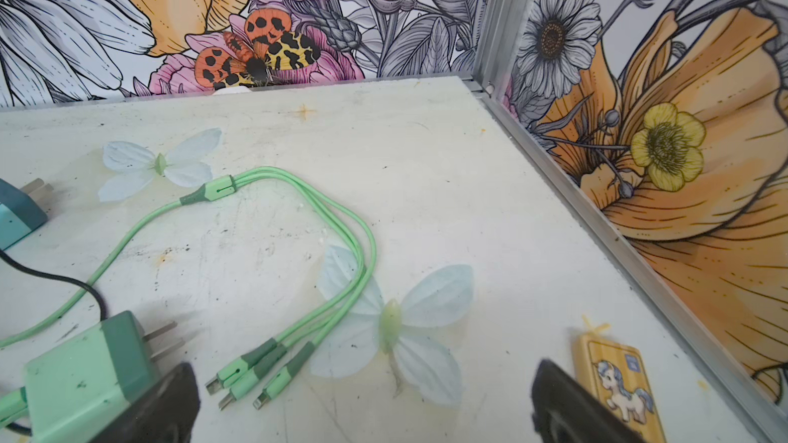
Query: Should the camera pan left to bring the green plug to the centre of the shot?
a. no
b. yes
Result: b. yes
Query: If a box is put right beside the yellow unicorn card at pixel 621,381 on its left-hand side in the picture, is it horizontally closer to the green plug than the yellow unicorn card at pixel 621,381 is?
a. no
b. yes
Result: b. yes
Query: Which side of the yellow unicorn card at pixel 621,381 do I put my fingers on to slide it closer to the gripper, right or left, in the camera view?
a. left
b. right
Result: b. right
